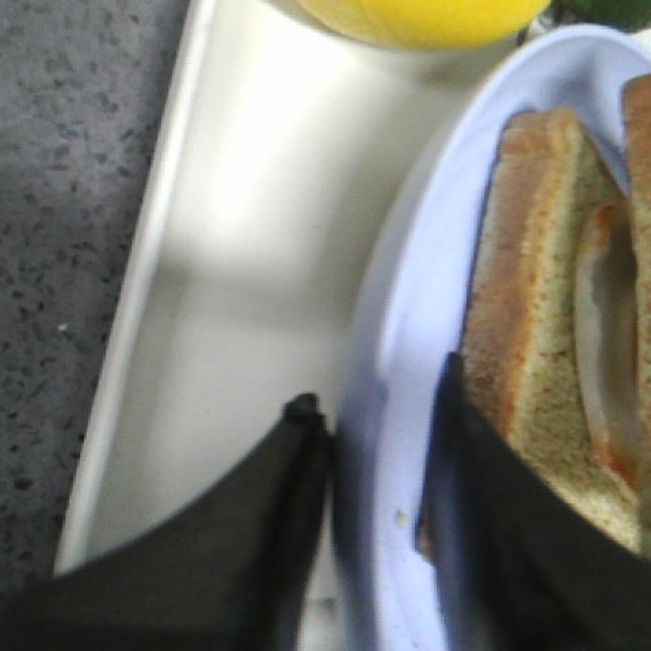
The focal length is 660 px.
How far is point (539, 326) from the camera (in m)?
0.148
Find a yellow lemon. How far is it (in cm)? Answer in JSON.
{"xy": [400, 23], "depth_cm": 13.8}
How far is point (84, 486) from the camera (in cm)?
12.2
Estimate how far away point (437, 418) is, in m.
0.122
